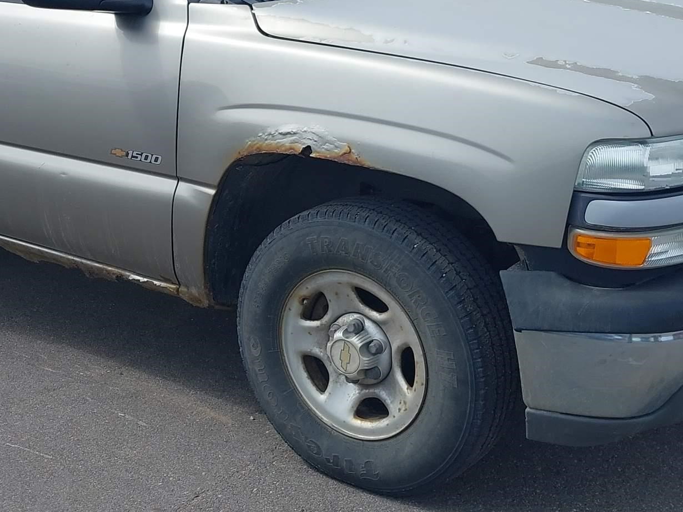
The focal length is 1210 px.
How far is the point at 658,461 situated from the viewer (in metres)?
4.01

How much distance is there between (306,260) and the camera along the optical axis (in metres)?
3.63

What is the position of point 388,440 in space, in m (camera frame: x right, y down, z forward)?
(0.13, 0.54, 3.62)

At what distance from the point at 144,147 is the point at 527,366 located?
4.84 ft

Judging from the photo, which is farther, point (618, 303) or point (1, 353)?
point (1, 353)

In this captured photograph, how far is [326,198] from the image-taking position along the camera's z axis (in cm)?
403

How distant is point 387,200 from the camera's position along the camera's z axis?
3623mm

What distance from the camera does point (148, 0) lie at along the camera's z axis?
388 cm

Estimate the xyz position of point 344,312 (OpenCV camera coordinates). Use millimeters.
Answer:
(7, 166, 3658)

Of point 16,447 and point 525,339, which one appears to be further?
point 16,447

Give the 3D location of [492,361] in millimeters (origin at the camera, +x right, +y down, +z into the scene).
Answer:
(407, 283, 3388)

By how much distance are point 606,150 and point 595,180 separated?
79mm

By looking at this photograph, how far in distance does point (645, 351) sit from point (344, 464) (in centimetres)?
99

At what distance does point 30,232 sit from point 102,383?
24.6 inches

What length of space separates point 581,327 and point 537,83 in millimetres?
644

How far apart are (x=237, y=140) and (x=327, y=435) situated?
3.09 ft

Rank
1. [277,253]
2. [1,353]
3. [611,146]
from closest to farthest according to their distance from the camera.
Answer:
[611,146] → [277,253] → [1,353]

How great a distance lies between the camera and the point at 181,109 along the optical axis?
3844mm

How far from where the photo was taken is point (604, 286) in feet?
10.6

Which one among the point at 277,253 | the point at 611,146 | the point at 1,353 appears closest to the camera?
the point at 611,146

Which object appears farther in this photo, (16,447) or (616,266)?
(16,447)

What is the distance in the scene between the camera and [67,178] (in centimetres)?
421

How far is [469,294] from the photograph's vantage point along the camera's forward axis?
3.37m
